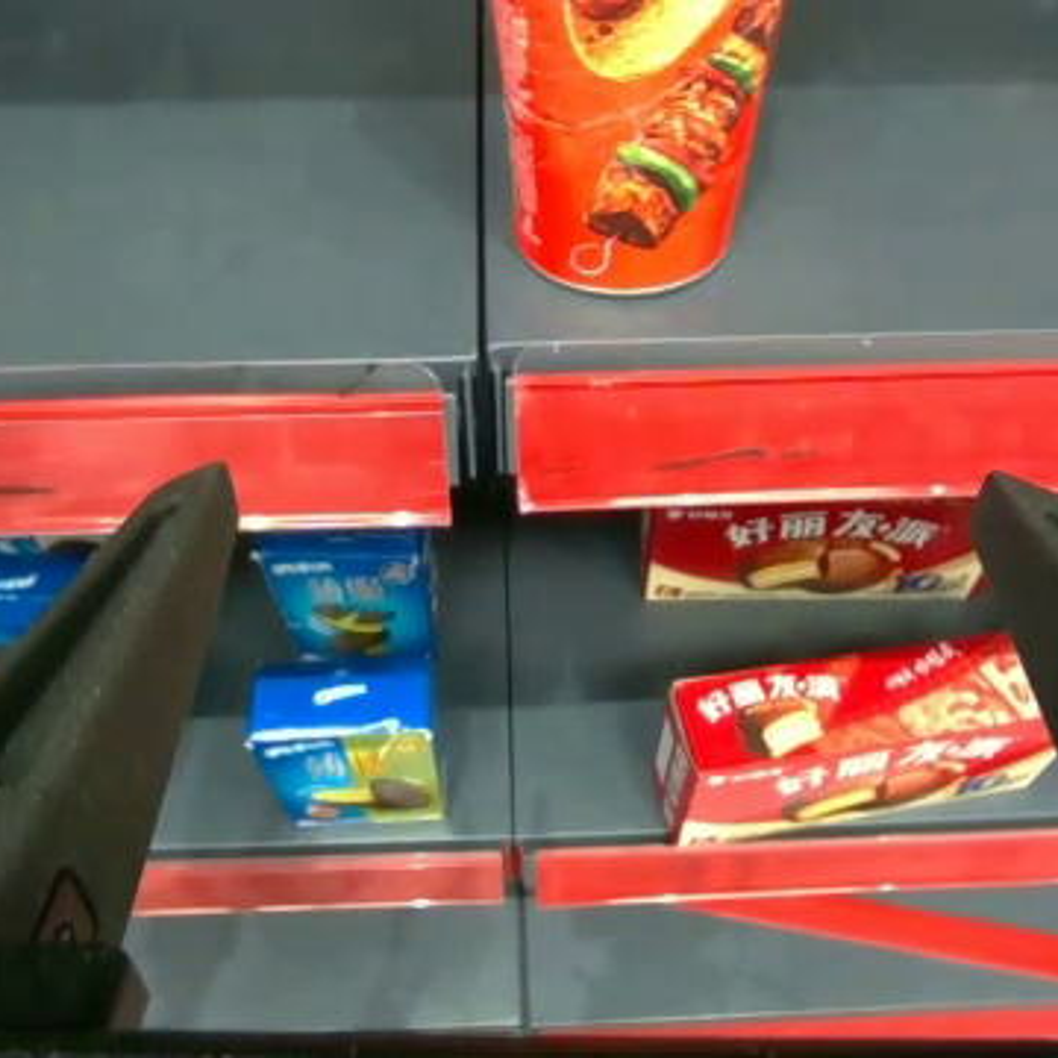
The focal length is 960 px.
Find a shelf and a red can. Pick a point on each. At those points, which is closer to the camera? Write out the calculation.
Shelf: pixel (48, 207), depth ≈ 31.5 cm
Red can: pixel (621, 133), depth ≈ 25.0 cm
Comparison: 25.0 < 31.5
Closer: red can
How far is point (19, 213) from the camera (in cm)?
31.4
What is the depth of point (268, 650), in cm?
65.4
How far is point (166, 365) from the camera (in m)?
0.27
